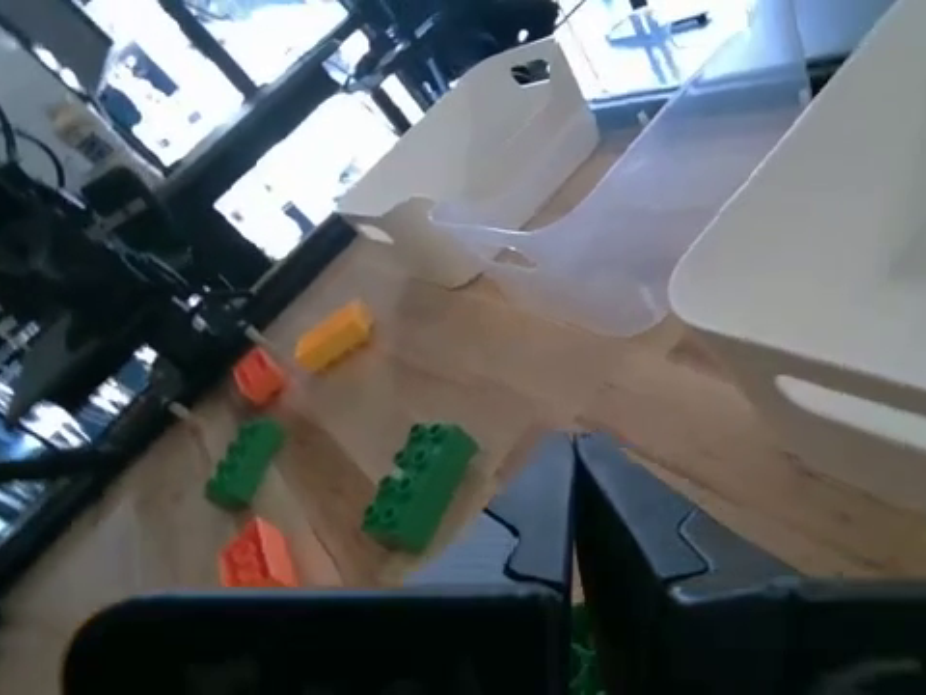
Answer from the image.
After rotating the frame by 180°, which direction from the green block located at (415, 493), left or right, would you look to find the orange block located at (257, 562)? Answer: right
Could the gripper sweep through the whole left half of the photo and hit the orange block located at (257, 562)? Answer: yes
